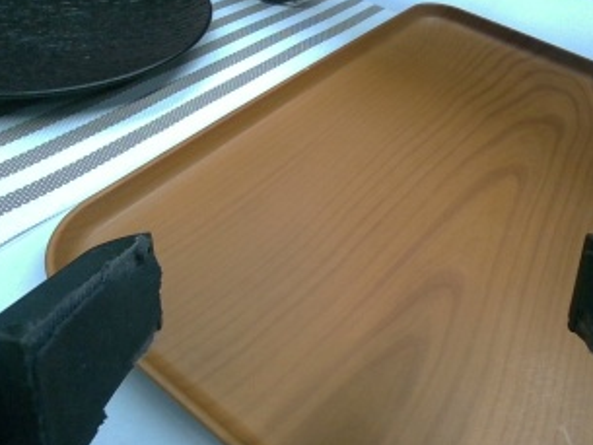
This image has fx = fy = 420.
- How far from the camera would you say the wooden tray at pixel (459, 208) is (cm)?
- 21.6cm
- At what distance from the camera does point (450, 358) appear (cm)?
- 16.2cm
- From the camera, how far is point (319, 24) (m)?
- 0.350m
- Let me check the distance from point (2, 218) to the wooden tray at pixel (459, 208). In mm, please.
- 216mm
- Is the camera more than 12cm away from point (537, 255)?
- yes
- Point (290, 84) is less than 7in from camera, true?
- no
